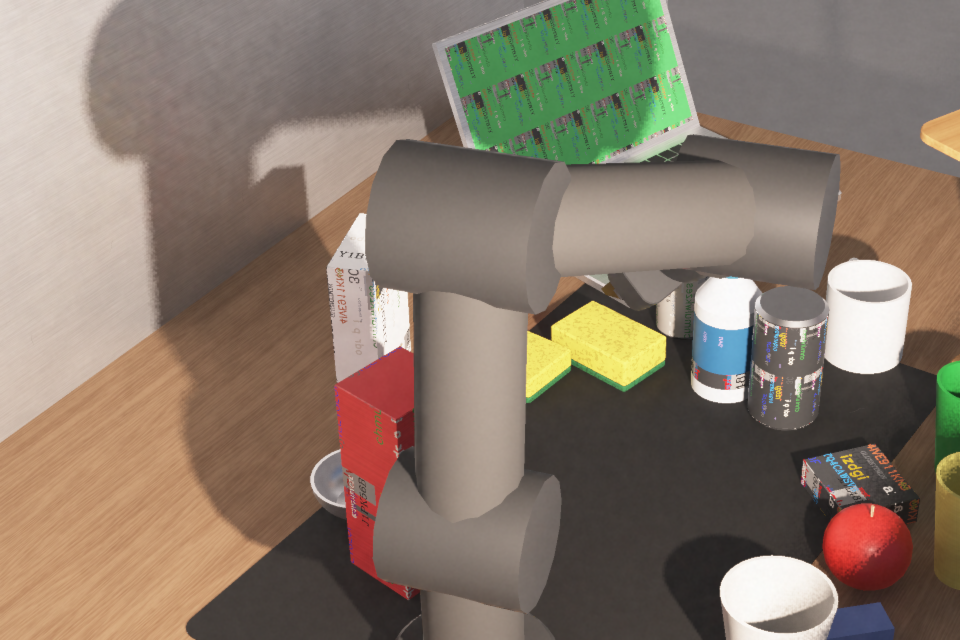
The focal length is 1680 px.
Is the spot at pixel (888,217) farther from the camera than the can at pixel (787,357), or is it the other way around? Answer in a sentence.
Answer: In terms of distance to the camera, between the spot at pixel (888,217) and the can at pixel (787,357) the larger belongs to the spot at pixel (888,217).
Is the box at pixel (858,482) farther from the camera than the spot at pixel (483,612), or is it the other way around? Answer in a sentence.
Answer: In terms of distance to the camera, between the box at pixel (858,482) and the spot at pixel (483,612) the larger belongs to the box at pixel (858,482).
Is the sponge at pixel (610,345) farther from the camera than the spot at pixel (433,611), or is it the other way around? Answer in a sentence.
Answer: In terms of distance to the camera, between the sponge at pixel (610,345) and the spot at pixel (433,611) the larger belongs to the sponge at pixel (610,345).
Is the spot at pixel (665,322) farther from the camera than the spot at pixel (783,629), or is it the other way around? Answer in a sentence.
Answer: In terms of distance to the camera, between the spot at pixel (665,322) and the spot at pixel (783,629) the larger belongs to the spot at pixel (665,322).
Is the spot at pixel (694,518) farther from the camera than the spot at pixel (913,25), or is it the other way around? Answer in a sentence.
Answer: In terms of distance to the camera, between the spot at pixel (694,518) and the spot at pixel (913,25) the larger belongs to the spot at pixel (913,25).
